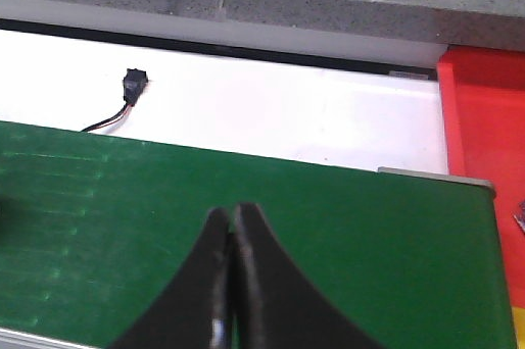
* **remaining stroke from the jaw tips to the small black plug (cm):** 38
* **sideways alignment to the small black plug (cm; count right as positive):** -10
